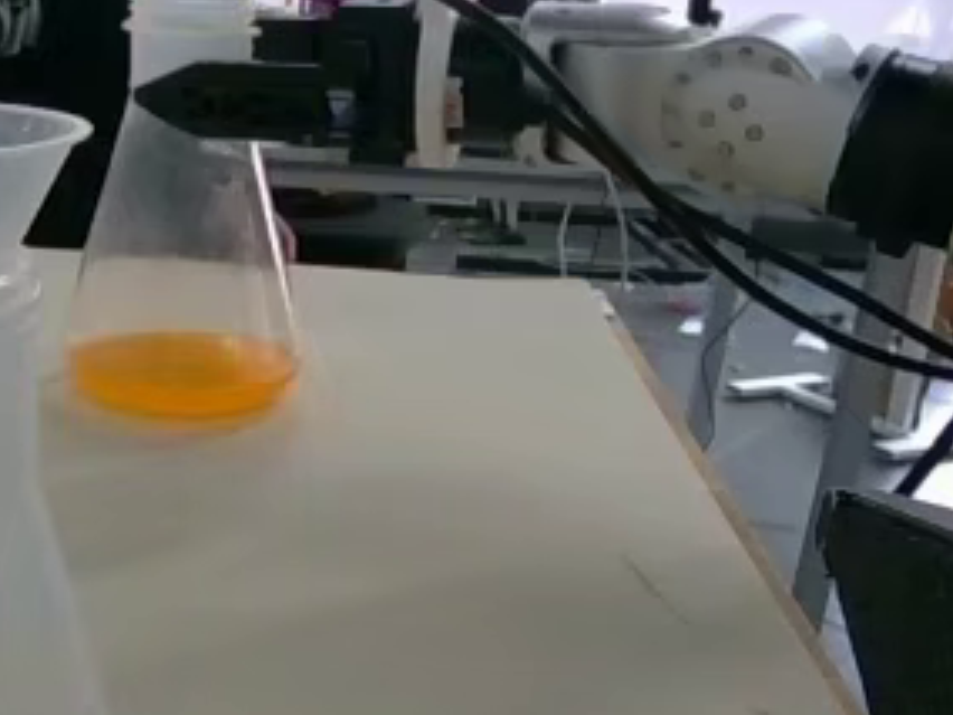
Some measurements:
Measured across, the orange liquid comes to three centimetres.
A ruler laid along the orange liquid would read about eight centimetres.
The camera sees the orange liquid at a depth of forty-five centimetres.
